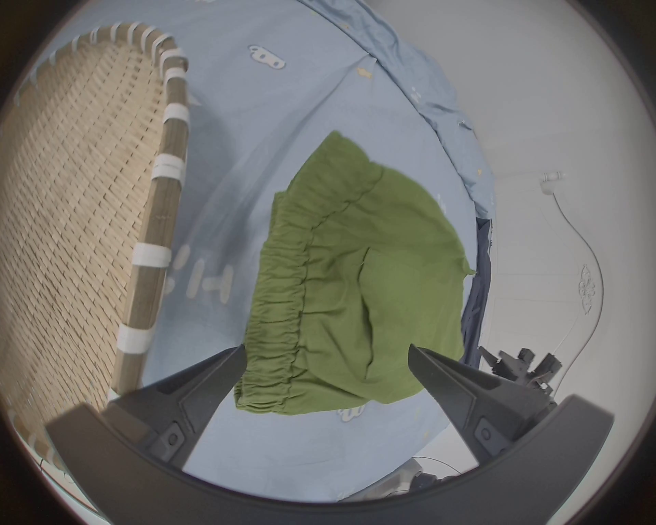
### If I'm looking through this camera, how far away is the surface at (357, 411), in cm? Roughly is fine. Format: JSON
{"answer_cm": 19}

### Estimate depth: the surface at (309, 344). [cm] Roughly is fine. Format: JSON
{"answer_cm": 11}

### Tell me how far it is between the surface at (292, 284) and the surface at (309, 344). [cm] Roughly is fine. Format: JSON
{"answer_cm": 4}

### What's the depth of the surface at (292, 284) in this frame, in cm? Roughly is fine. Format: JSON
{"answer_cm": 10}

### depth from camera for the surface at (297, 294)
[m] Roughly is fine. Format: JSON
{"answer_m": 0.10}

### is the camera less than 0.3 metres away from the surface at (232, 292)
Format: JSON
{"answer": true}

